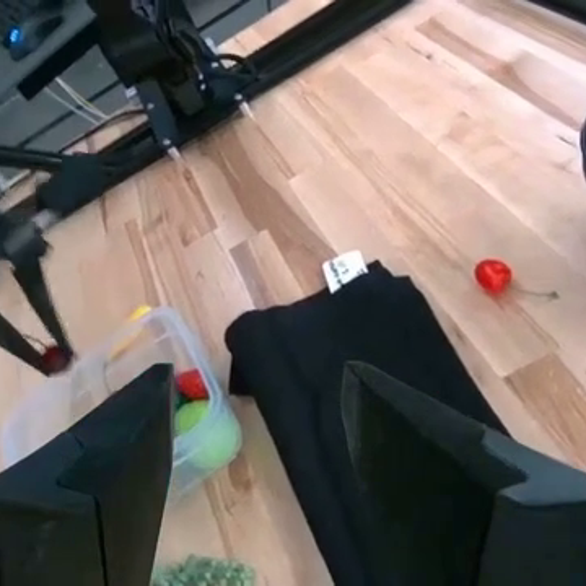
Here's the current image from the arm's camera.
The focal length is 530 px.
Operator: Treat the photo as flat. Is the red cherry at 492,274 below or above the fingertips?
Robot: above
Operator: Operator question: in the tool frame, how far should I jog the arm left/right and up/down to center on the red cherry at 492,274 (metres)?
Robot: right: 0.193 metres, down: 0.066 metres
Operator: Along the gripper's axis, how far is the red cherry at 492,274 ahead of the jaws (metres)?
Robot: 0.273 metres
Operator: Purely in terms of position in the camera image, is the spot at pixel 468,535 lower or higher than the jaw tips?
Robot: lower
